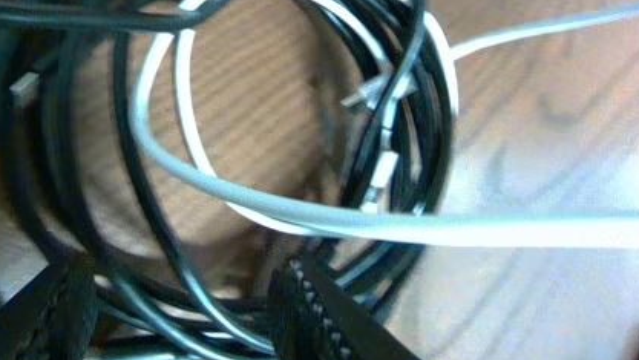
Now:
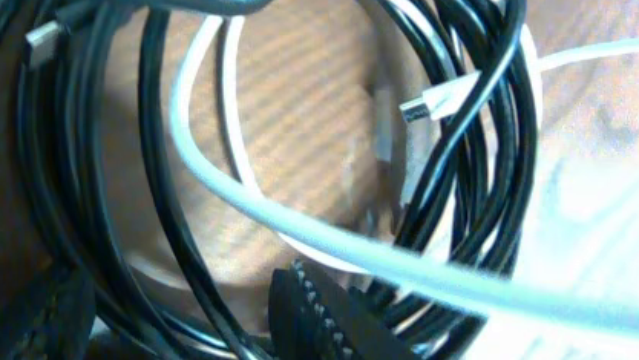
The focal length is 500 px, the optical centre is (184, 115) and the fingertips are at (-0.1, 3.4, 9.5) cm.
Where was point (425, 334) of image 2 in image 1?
[362, 284]
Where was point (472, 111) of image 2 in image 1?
[392, 97]
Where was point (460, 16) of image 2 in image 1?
[379, 17]
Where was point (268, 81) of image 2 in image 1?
[236, 84]
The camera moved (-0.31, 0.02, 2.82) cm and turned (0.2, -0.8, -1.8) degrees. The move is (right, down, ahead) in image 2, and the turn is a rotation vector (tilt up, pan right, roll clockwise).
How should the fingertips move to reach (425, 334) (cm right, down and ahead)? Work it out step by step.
In image 1: (362, 284)
Lens distortion: small
Without the rotation = (362, 284) rotated by (-0.2, 0.8, 1.8) degrees = (365, 292)
Shift in x = 365 - 425 = -60 px
Pixels from centre = 365 - 184 = 181 px
Depth = (focal length × move right - pixels from centre × move ahead) / shift = (500 × (-0.31) - 181 × 2.82) / (-60) = (-155 - 510.42) / (-60) = -665.42 / (-60) = 11.1 cm
Right of the camera = (x - centre x) × depth / focal length = (425 - 184) × 11.1 / 500 = 5.4 cm
Down from the camera = (y - centre y) × depth / focal length = (334 - 115) × 11.1 / 500 = 4.9 cm
From the fingertips = (right, down, depth) - fingertips = (5.4, 4.9, 11.1) - (-0.1, 3.4, 9.5) = (5.5, 1.5, 1.6) cm
Between the fingers? no
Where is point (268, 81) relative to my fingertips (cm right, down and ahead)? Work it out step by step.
In image 1: (236, 84)
Lens distortion: small
Without the rotation = (236, 84) rotated by (-0.2, 0.8, 1.8) degrees = (244, 87)
Shift in x = 244 - 268 = -24 px
Pixels from centre = 244 - 184 = 60 px
Depth = (focal length × move right - pixels from centre × move ahead) / shift = (500 × (-0.31) - 60 × 2.82) / (-24) = (-155 - 169.2) / (-24) = -324.2 / (-24) = 13.5 cm
Right of the camera = (x - centre x) × depth / focal length = (268 - 184) × 13.5 / 500 = 2.3 cm
Down from the camera = (y - centre y) × depth / focal length = (81 - 115) × 13.5 / 500 = -0.9 cm
From the fingertips = (right, down, depth) - fingertips = (2.3, -0.9, 13.5) - (-0.1, 3.4, 9.5) = (2.4, -4.3, 4.0) cm
Between the fingers? no
